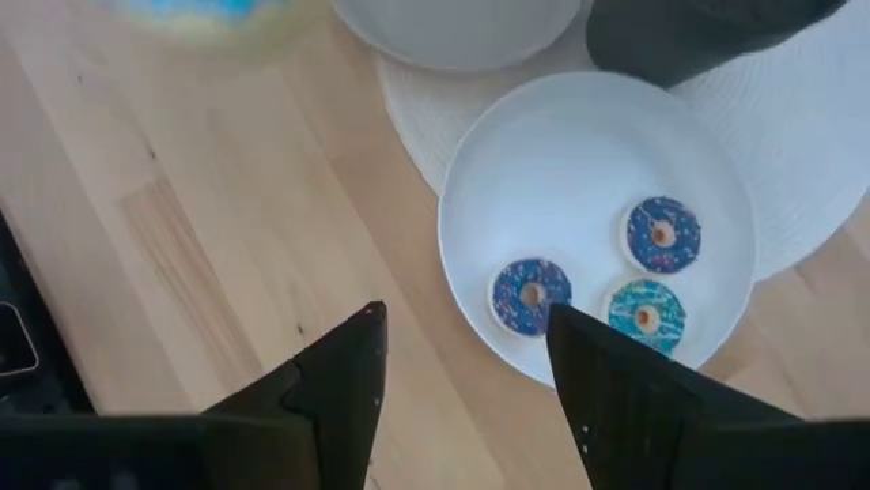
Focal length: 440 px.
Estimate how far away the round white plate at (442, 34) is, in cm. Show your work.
Physical size: about 12.6 cm
Opposite edges: (359, 36), (558, 36)
Size in pixels = 558 - 359 = 199 px
Distance = focal length * physical size / size in pixels = 440 * 12.6 / 199 = 27.9 cm
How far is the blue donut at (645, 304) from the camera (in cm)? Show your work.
Physical size: about 4.5 cm
Opposite edges: (613, 294), (683, 329)
Size in pixels = sqrt((683 - 613)^2 + (329 - 294)^2) = 78 px
Distance = focal length * physical size / size in pixels = 440 * 4.5 / 78 = 25.4 cm
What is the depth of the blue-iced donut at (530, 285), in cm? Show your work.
Physical size: about 4.5 cm
Opposite edges: (504, 325), (552, 264)
Size in pixels = sqrt((552 - 504)^2 + (325 - 264)^2) = 78 px
Distance = focal length * physical size / size in pixels = 440 * 4.5 / 78 = 25.4 cm
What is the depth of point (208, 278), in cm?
27.0
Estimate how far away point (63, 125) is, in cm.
27.7
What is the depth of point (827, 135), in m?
0.301
